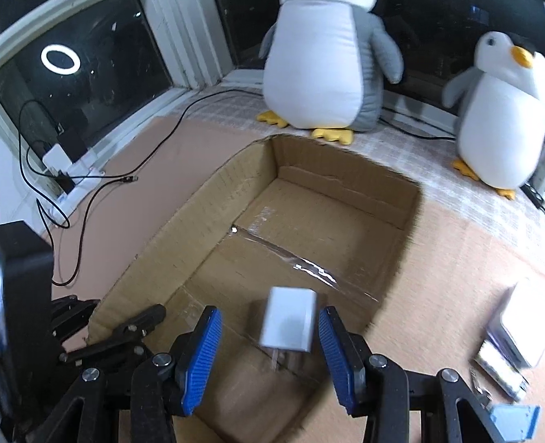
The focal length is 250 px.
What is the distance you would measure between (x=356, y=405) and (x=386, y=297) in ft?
0.27

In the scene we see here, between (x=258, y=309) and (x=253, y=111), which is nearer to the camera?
(x=258, y=309)

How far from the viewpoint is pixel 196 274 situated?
0.23m

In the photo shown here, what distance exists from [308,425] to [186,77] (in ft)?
2.17

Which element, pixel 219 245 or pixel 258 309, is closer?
pixel 258 309

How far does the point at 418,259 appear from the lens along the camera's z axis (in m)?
0.21

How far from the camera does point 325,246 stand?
22.4cm

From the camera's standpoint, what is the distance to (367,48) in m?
0.24

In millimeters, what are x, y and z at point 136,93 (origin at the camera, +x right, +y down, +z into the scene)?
(-311, -306, 467)

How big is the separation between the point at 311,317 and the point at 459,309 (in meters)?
0.14

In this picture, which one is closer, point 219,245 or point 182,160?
point 219,245

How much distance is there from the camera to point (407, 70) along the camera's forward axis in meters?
0.31

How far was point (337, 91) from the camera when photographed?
28.2cm

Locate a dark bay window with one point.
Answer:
[77, 83]

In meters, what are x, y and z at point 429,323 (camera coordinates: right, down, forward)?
(0.134, 0.082, 0.170)

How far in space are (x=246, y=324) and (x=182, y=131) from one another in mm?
367

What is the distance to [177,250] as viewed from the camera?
0.21 metres

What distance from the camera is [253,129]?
0.38 m
